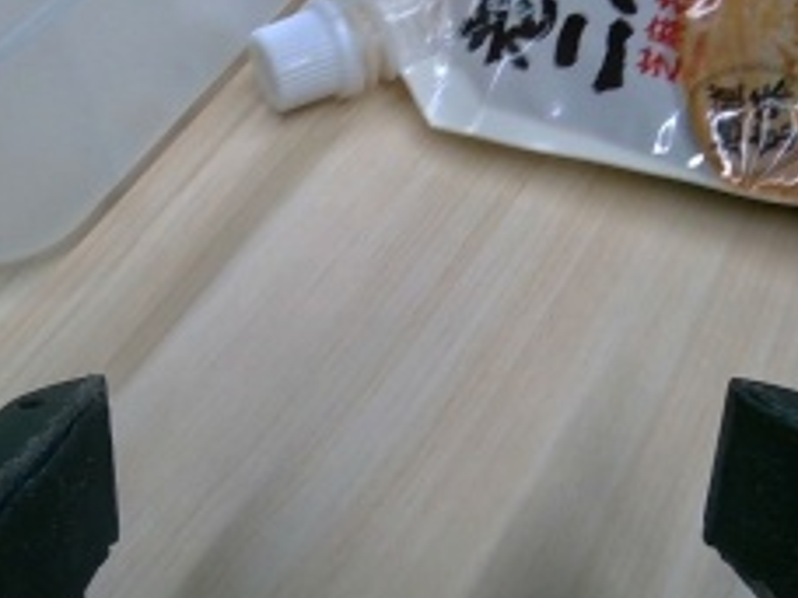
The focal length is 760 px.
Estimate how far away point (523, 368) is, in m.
0.14
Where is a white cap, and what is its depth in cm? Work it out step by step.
Location: (306, 54)
Edges: (258, 68), (359, 39)
Span in the image = sqrt((359 - 258)^2 + (68 - 39)^2) = 105 px
Physical span: about 2.2 cm
Depth = focal length * physical span / span in the image = 760 * 2.2 / 105 = 15.9 cm
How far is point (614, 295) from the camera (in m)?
0.15
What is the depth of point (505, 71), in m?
0.16
